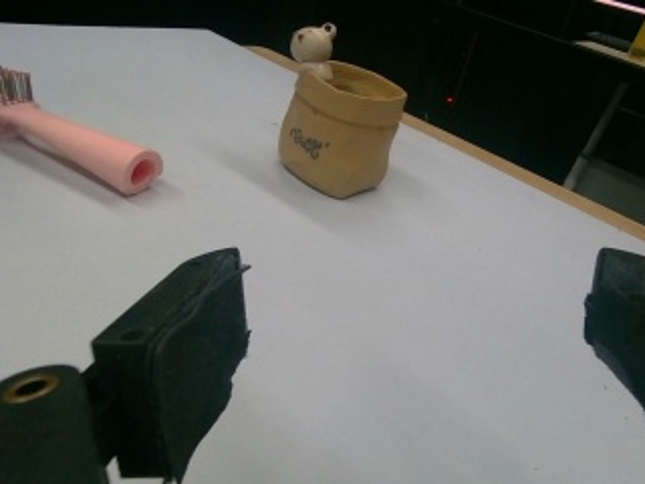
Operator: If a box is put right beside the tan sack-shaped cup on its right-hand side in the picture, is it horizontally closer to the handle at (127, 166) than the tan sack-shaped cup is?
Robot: No.
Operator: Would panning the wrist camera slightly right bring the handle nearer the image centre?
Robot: No.
